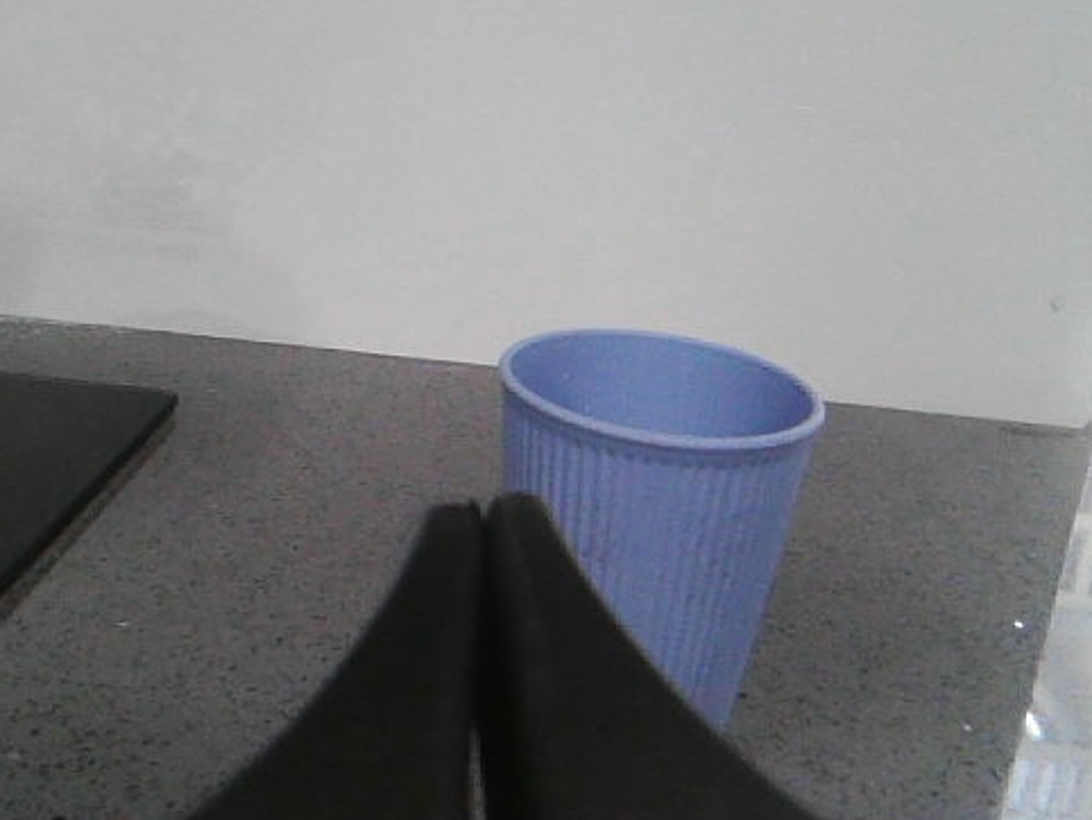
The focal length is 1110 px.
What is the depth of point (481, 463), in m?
0.489
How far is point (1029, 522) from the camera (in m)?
0.487
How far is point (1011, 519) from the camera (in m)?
0.486
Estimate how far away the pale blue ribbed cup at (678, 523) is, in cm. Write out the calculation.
Actual size ≈ 7.0 cm
Edge pixels: (503, 469), (778, 554)
Size in the image = sqrt((778 - 503)^2 + (554 - 469)^2) = 288 px
Depth = focal length * actual size / size in the image = 1110 * 7.0 / 288 = 27.0 cm
